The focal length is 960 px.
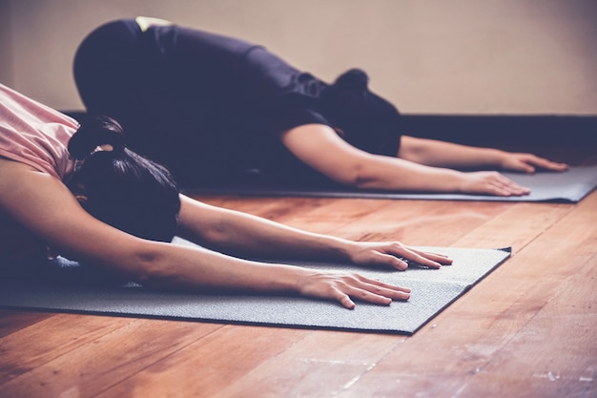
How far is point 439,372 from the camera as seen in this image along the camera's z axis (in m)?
1.49

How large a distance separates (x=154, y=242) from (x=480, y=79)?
7.72ft

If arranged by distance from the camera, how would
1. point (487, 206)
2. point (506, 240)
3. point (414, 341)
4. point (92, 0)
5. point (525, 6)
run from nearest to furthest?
1. point (414, 341)
2. point (506, 240)
3. point (487, 206)
4. point (525, 6)
5. point (92, 0)

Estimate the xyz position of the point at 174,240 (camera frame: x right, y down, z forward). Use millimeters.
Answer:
(-320, 106, 2486)

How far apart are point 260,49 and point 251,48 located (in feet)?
0.15

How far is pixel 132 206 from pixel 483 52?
90.8 inches

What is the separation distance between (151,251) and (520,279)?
0.76 metres

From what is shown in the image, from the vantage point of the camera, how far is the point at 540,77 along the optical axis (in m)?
3.84

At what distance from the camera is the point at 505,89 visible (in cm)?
390

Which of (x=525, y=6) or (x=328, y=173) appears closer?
(x=328, y=173)

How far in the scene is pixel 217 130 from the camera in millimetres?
3197

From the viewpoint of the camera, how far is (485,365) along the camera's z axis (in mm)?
1513

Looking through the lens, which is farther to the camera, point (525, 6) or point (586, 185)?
point (525, 6)

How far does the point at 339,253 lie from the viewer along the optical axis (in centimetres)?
214

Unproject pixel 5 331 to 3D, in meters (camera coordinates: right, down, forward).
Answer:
(-0.55, 0.25, 1.81)

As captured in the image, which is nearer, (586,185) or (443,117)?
(586,185)

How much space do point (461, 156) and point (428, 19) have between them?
0.85m

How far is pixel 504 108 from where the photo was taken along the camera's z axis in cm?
392

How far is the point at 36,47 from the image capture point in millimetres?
4625

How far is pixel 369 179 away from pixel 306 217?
1.24ft

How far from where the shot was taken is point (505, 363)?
59.7 inches

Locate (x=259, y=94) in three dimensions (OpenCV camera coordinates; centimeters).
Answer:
(-12, -33, 307)

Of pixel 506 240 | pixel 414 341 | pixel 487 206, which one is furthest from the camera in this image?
pixel 487 206
